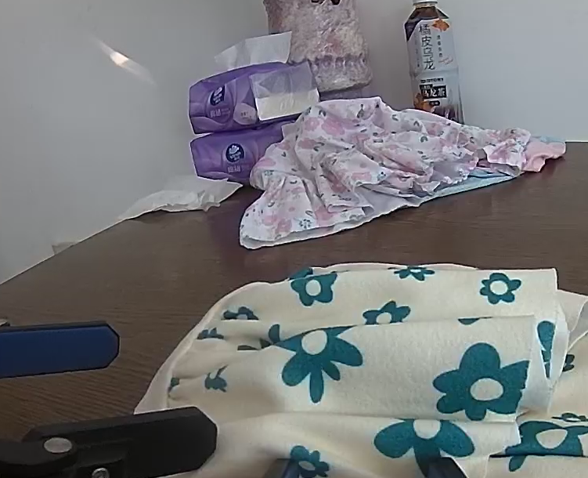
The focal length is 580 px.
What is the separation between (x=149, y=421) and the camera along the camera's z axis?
146 mm

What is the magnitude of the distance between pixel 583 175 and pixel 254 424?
1.531ft

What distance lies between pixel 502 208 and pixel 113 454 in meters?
0.38

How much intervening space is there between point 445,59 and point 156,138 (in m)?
0.61

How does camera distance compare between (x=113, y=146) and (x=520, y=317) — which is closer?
(x=520, y=317)

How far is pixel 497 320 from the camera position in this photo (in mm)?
163

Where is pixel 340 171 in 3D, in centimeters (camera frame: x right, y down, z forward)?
(4.0, -5.9, 50.7)

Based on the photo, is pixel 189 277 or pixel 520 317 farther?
pixel 189 277

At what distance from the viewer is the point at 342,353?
0.17 meters

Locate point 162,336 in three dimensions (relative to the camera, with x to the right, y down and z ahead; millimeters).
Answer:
(-77, 55, 333)

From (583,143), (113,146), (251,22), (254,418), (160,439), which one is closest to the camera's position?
(160,439)

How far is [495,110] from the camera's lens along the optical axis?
2.458 ft

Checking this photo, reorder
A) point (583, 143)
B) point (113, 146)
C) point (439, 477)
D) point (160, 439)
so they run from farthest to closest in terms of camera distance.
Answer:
point (113, 146) > point (583, 143) > point (160, 439) > point (439, 477)

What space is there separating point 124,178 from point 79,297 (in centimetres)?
81.2

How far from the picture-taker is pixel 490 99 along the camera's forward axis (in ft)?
2.46

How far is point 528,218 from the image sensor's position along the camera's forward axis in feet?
1.36

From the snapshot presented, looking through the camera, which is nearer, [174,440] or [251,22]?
[174,440]

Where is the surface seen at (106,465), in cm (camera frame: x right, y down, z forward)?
(-4.8, 5.4, 13.2)

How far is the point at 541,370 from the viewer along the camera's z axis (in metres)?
0.16

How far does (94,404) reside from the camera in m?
0.27

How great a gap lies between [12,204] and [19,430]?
4.703ft

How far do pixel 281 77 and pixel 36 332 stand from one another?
0.51m

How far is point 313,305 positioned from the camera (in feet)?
0.64
